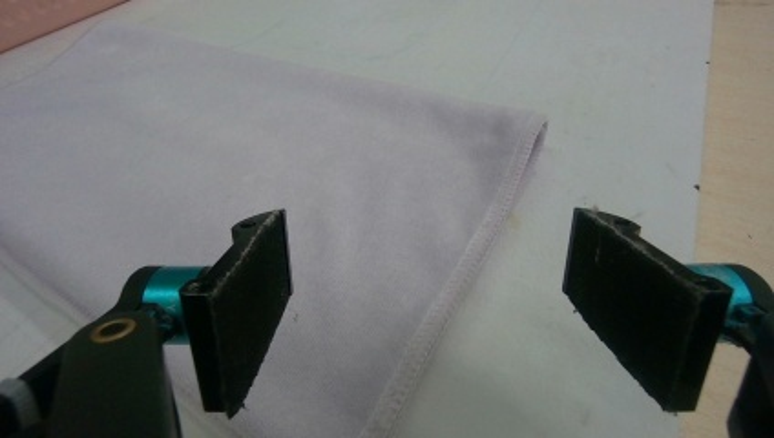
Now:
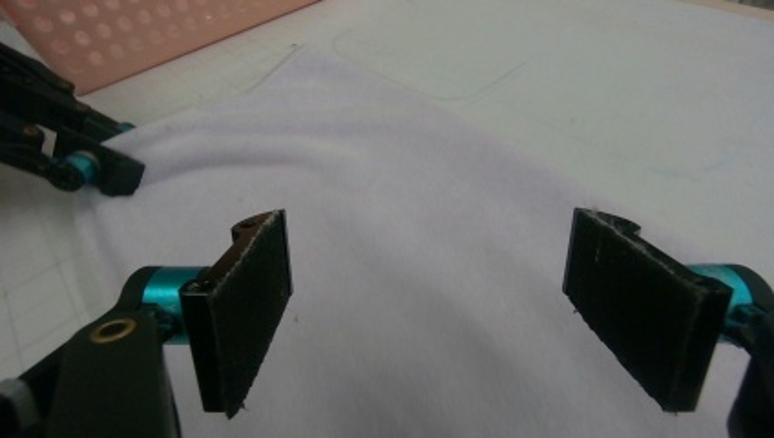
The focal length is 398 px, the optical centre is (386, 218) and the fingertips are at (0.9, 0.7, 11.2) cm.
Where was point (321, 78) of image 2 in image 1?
[121, 42]
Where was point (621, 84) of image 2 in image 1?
[353, 17]
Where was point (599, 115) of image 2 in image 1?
[335, 37]
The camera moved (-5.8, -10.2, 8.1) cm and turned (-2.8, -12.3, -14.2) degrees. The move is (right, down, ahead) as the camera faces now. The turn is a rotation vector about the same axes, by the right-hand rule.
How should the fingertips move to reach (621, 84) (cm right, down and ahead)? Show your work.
Same point in image 1: (353, 17)
Lens distortion: small
Without the rotation = (353, 17) rotated by (2.8, 12.3, 14.2) degrees = (494, -3)
Shift in x = 494 − 621 = -127 px
Pixels from centre = 494 − 386 = 108 px
Depth = (focal length × move right − pixels from centre × move ahead) / shift = (398 × (-5.8) − 108 × 8.1) / (-127) = (-2308.4 − 874.8) / (-127) = -3183.2 / (-127) = 25.1 cm
Right of the camera ≈ 15.0 cm
Down from the camera ≈ -8.5 cm
Offset = (right, down, depth) − fingertips = (15.0, -8.5, 25.1) − (0.9, 0.7, 11.2) = (14.1, -9.2, 13.9) cm
If I closed now, would that point be between the fingertips? no
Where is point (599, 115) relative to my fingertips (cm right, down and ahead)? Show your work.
Same point in image 1: (335, 37)
Lens distortion: small
Without the rotation = (335, 37) rotated by (2.8, 12.3, 14.2) degrees = (470, 15)
Shift in x = 470 − 599 = -129 px
Pixels from centre = 470 − 386 = 84 px
Depth = (focal length × move right − pixels from centre × move ahead) / shift = (398 × (-5.8) − 84 × 8.1) / (-129) = (-2308.4 − 680.4) / (-129) = -2988.8 / (-129) = 23.2 cm
Right of the camera = (x − centre x) × depth / focal length = (599 − 386) × 23.2 / 398 = 12.4 cm
Down from the camera = (y − centre y) × depth / focal length = (115 − 218) × 23.2 / 398 = -6.0 cm
Offset = (right, down, depth) − fingertips = (12.4, -6.0, 23.2) − (0.9, 0.7, 11.2) = (11.5, -6.7, 12.0) cm
If I closed now, would that point be between the fingertips? no
